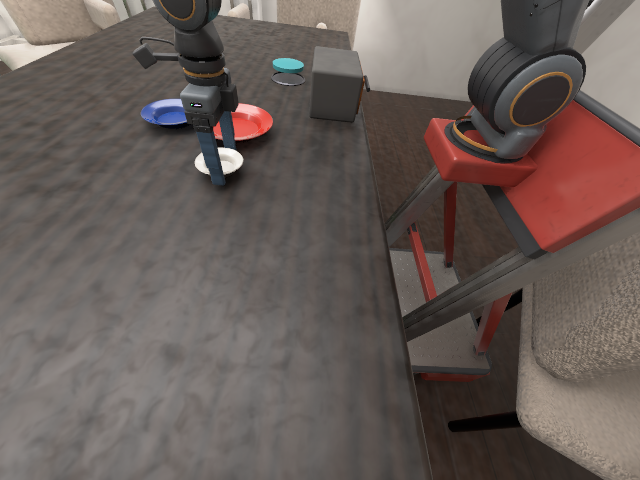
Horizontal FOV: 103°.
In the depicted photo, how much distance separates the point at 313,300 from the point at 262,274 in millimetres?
95

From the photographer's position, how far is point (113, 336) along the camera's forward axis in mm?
337

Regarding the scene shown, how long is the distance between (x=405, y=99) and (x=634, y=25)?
1.624m

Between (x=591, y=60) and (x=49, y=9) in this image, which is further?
(x=591, y=60)

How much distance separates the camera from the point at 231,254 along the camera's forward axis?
43.7cm

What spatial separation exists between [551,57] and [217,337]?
598mm

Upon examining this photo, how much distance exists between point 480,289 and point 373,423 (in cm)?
38.5

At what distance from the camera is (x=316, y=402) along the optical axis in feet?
1.029

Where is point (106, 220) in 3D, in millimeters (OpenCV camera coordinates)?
(-382, -35, 456)

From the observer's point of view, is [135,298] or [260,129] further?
[260,129]

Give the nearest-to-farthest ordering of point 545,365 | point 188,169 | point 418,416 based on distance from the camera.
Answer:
point 418,416
point 188,169
point 545,365

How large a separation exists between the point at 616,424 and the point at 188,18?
1113 millimetres

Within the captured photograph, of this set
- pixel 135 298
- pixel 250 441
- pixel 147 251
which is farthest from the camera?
pixel 147 251

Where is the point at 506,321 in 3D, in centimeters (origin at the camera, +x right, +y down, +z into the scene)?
(90.9, 39.7, 124.1)

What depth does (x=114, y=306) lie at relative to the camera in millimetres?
362

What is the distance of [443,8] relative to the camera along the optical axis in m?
2.360

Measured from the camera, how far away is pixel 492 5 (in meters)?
2.337

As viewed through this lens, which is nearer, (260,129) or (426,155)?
(260,129)

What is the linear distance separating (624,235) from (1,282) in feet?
3.052

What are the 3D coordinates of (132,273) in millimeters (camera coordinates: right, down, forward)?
(-292, 52, 397)

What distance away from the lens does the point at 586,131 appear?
15.83 inches

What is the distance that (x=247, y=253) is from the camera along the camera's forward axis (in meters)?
0.441

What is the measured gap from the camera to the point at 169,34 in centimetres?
112.9
